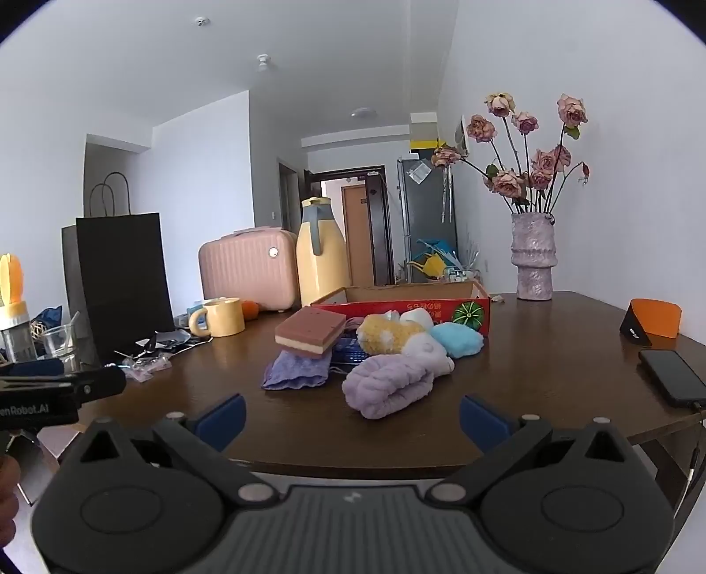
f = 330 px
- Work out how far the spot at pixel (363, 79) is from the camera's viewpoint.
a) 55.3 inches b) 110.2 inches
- b
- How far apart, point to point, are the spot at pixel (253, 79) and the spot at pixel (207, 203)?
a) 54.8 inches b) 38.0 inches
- a
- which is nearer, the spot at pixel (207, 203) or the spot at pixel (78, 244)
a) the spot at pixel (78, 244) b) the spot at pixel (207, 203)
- a
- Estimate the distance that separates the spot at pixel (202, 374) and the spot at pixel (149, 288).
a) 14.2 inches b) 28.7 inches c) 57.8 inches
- a
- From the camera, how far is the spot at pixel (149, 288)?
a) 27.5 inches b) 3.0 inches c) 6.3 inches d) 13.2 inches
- a
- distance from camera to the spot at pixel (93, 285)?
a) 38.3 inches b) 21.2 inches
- b
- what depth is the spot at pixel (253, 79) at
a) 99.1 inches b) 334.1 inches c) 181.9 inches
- a
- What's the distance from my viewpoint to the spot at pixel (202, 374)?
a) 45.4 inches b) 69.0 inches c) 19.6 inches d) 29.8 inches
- c
